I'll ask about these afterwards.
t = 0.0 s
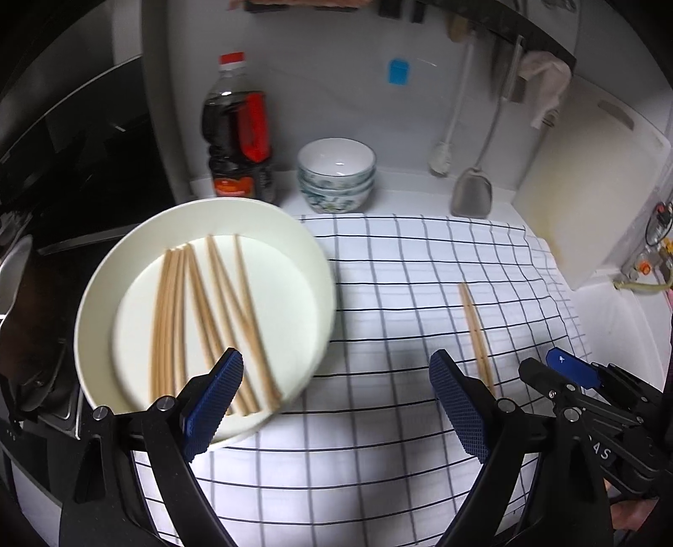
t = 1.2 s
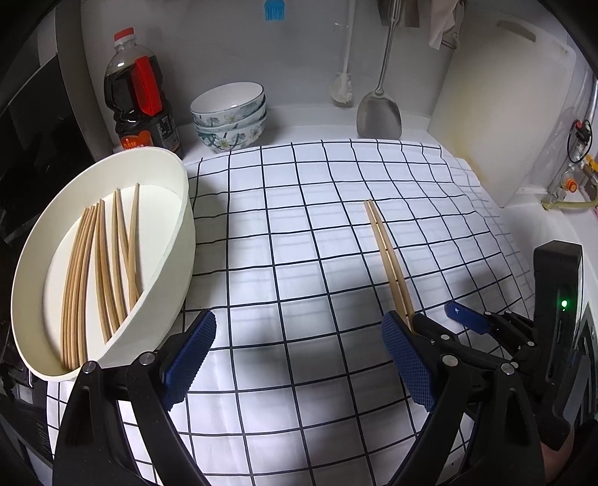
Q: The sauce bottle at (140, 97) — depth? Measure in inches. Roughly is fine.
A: about 8 in
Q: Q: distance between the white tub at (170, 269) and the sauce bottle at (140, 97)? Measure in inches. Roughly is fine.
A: about 11 in
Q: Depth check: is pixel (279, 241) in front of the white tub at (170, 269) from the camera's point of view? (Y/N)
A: N
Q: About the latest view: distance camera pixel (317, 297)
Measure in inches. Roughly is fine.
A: about 8 in
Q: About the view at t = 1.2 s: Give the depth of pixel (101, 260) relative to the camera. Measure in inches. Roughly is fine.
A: about 8 in
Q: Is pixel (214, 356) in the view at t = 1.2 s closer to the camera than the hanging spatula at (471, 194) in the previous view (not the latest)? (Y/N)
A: Y
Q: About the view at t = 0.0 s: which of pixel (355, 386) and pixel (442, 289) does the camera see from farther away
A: pixel (442, 289)
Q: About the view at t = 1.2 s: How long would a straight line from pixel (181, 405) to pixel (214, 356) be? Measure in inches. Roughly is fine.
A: about 2 in
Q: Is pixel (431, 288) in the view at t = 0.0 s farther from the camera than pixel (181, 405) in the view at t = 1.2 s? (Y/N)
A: Y
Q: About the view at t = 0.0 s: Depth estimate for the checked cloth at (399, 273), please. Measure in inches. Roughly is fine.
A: about 14 in
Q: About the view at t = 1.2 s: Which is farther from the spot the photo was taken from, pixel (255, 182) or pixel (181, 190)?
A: pixel (255, 182)
